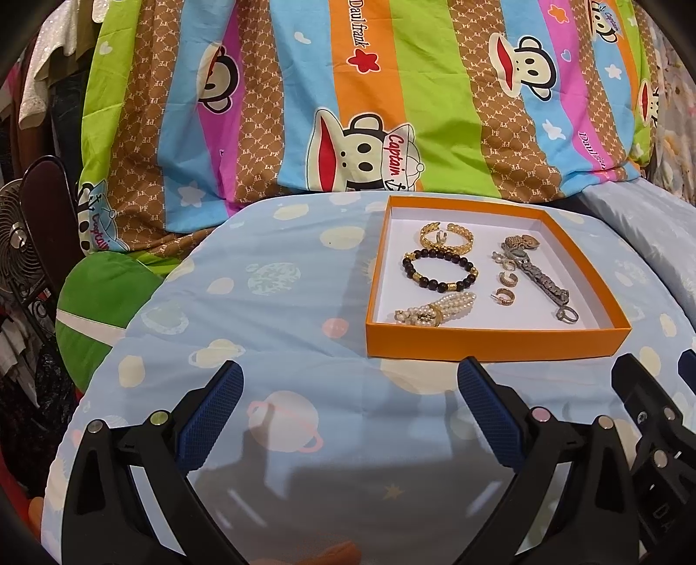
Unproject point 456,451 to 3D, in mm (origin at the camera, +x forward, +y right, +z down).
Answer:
(112, 57, 90)

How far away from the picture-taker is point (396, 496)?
99mm

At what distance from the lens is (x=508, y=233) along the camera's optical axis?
275mm

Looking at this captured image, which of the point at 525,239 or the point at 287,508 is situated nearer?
the point at 287,508

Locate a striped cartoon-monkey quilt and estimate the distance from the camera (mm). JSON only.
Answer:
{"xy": [348, 109], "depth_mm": 418}

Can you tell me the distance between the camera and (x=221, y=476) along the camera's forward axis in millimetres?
107

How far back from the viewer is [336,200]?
380 millimetres

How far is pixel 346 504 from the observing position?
0.319 feet

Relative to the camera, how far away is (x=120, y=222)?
0.374 m

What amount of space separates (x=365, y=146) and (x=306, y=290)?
32.8 centimetres

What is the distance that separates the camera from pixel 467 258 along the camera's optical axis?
9.62 inches

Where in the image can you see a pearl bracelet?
[435,310]

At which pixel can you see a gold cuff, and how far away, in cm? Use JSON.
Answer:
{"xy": [441, 236], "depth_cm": 27.7}

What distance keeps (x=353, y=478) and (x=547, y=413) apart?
0.096 m

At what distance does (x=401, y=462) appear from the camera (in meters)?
0.113

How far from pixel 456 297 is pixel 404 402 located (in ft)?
0.299

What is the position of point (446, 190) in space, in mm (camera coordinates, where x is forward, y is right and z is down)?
(428, 173, -161)

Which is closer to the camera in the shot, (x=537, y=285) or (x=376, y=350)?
(x=376, y=350)

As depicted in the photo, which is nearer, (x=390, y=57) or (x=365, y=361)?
(x=365, y=361)

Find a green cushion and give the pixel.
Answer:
[100,313]

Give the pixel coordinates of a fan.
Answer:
(18, 244)

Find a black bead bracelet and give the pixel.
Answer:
(440, 272)

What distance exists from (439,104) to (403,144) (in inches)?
4.65
